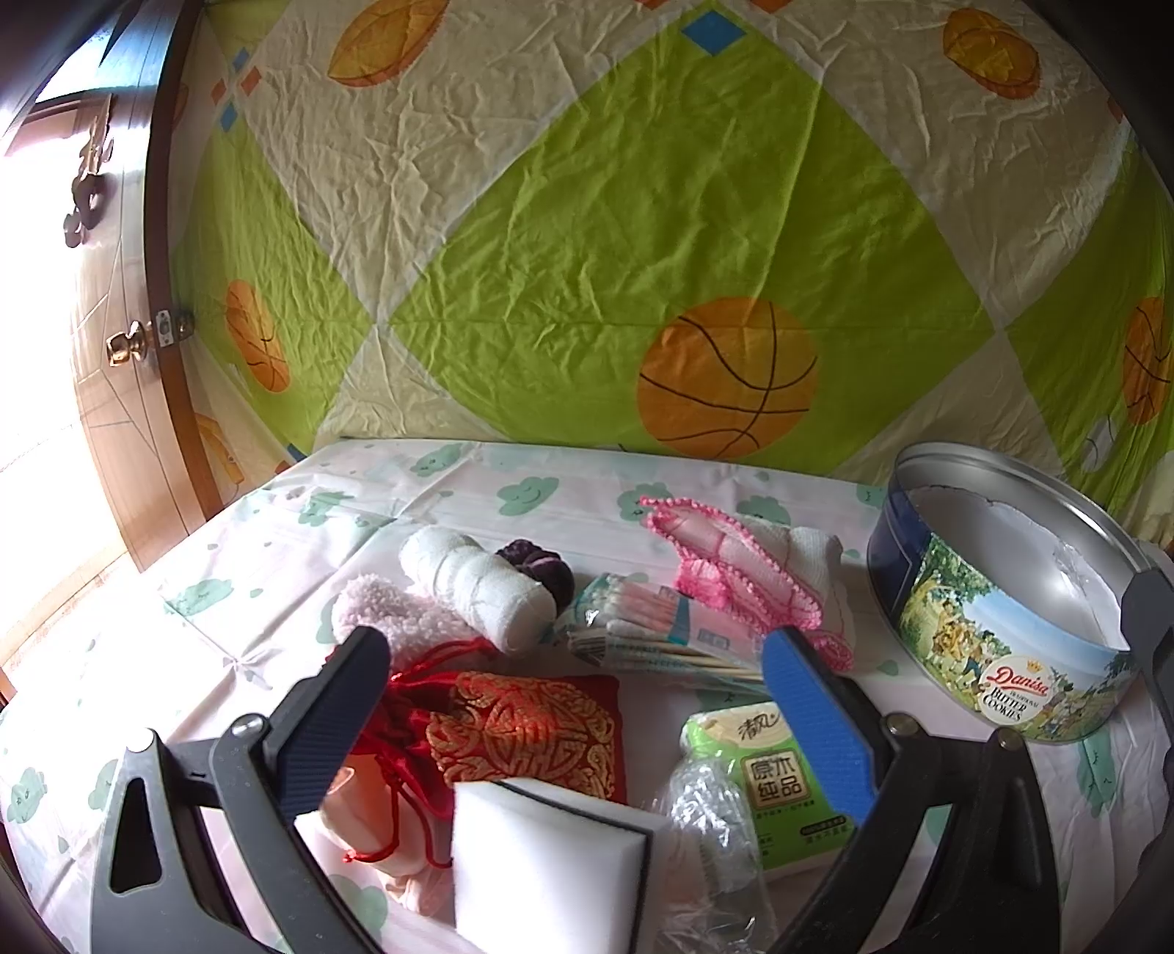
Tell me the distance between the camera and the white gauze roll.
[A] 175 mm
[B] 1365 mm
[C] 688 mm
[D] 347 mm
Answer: A
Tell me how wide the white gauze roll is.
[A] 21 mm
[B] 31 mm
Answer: B
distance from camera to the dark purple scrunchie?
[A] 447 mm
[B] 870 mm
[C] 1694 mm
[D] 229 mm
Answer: D
